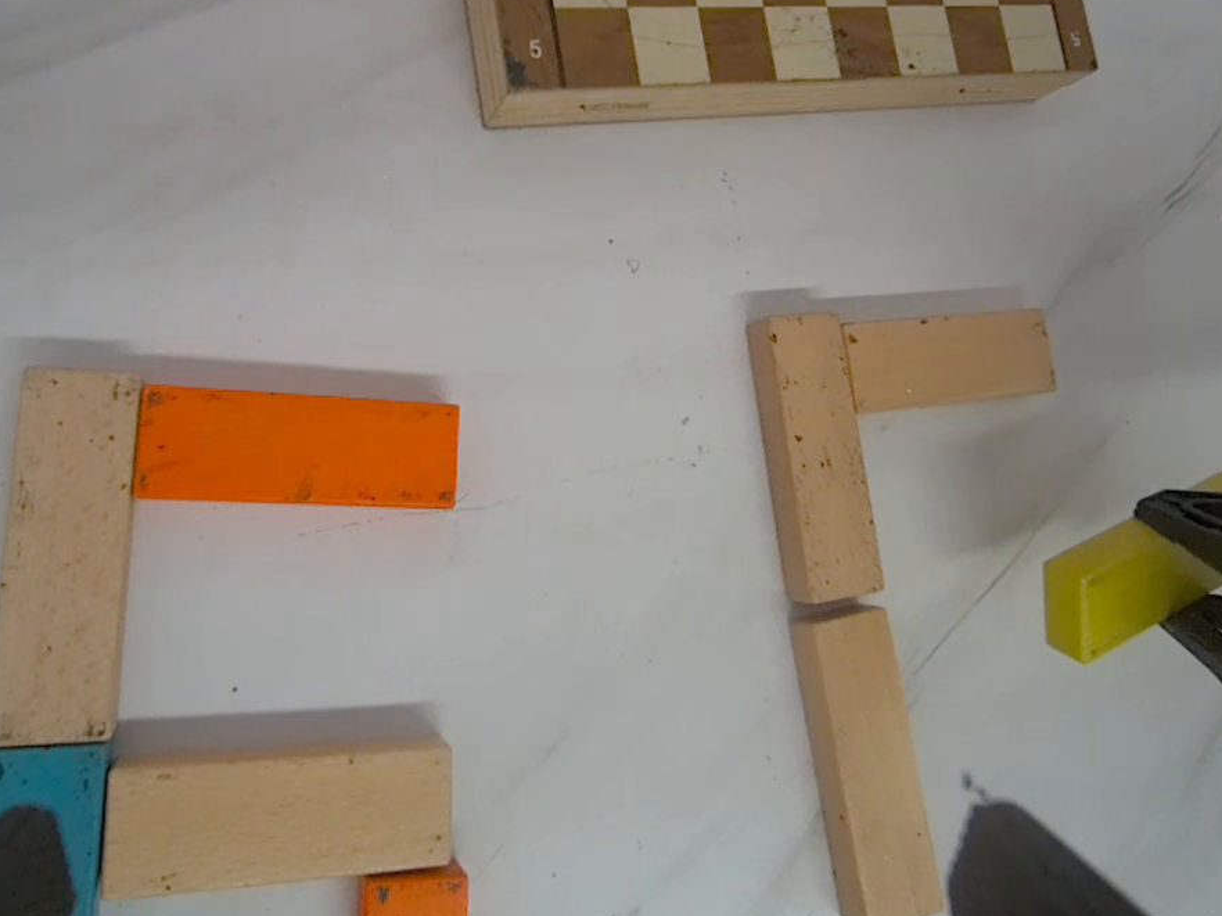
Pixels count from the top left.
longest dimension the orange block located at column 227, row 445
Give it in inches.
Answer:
3.5 inches
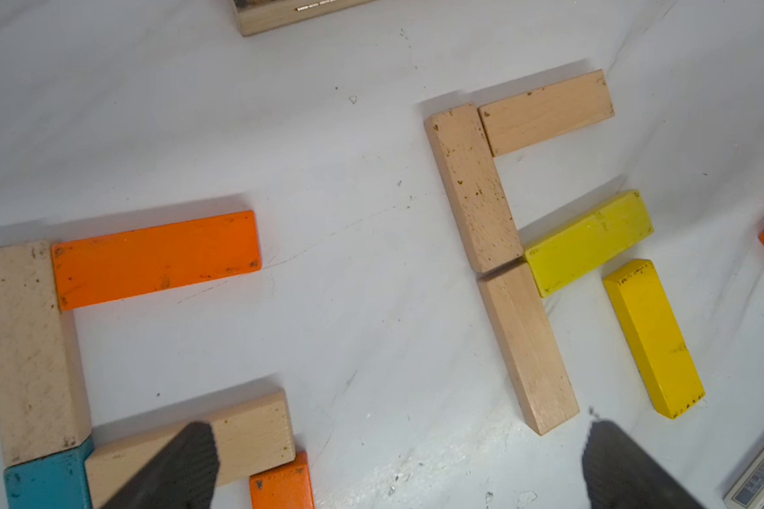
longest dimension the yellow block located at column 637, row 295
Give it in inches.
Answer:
3.7 inches
